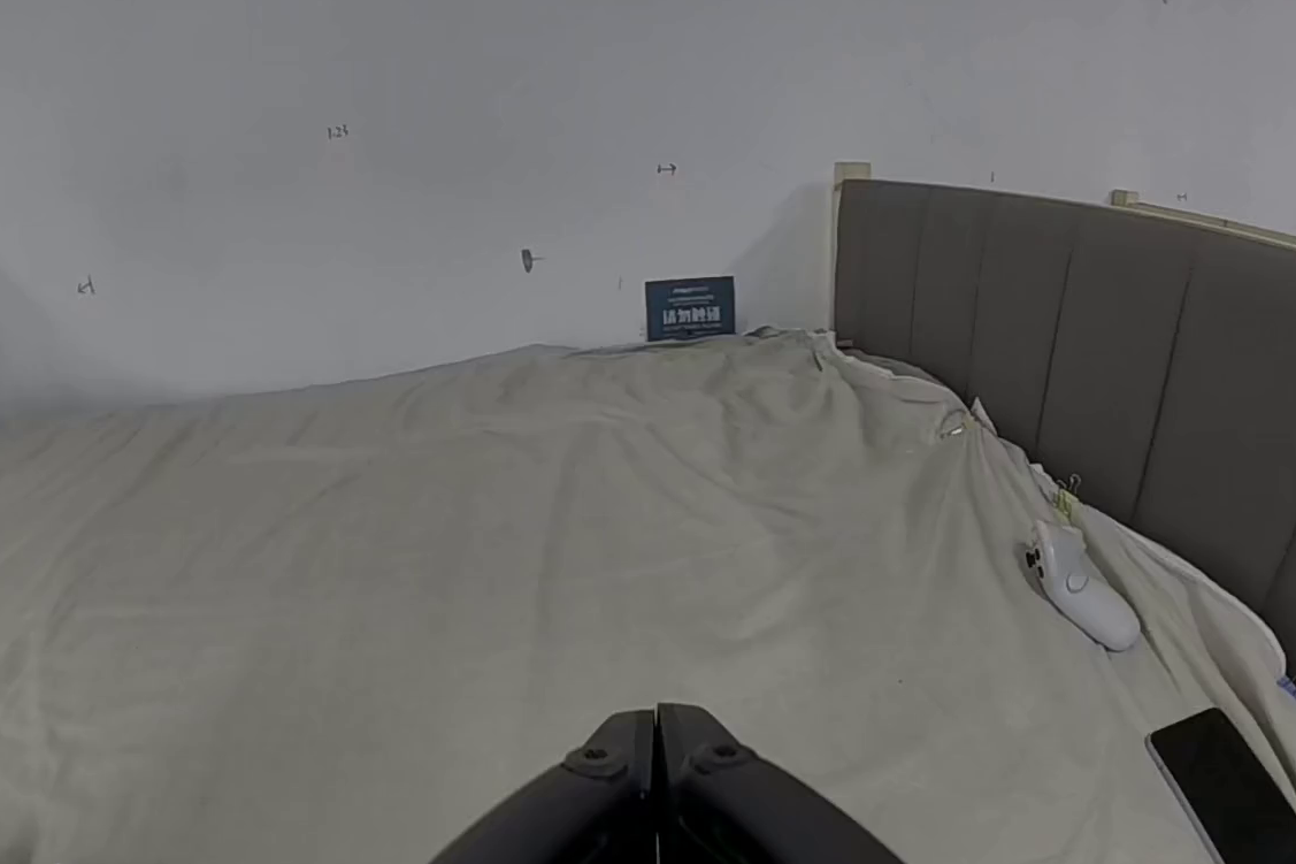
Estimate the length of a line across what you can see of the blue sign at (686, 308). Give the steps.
Real span: about 17.3 cm
Endpoints: (646, 311), (733, 306)
Span in pixels = sqrt((733 - 646)^2 + (311 - 306)^2) = 87 px
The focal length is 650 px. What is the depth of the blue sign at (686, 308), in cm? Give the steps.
Depth = focal length * real span / span in pixels = 650 * 17.3 / 87 = 129.3 cm
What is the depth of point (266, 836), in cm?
29.6
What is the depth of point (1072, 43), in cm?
116.4
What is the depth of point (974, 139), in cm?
122.6
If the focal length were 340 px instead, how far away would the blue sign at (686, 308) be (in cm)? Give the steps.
Depth = focal length * real span / span in pixels = 340 * 17.3 / 87 = 67.6 cm
